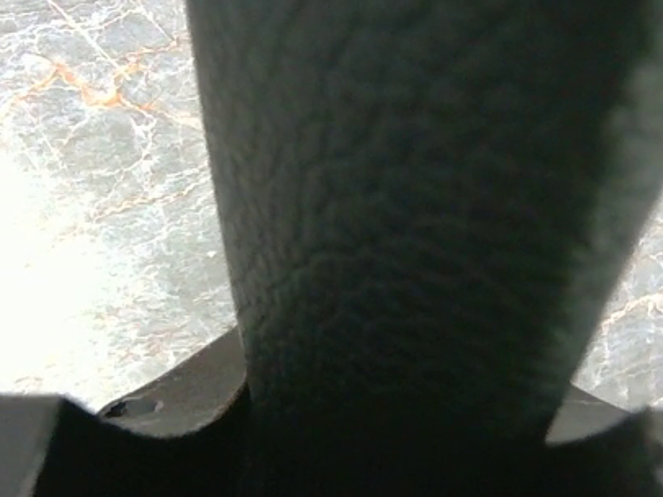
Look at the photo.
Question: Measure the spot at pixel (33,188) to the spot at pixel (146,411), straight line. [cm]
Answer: Approximately 25.6 cm.

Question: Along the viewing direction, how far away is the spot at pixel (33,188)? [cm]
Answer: Approximately 29.9 cm.

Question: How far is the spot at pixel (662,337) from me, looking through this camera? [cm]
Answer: Approximately 41.6 cm.

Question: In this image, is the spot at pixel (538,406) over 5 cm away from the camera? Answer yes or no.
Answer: Yes.

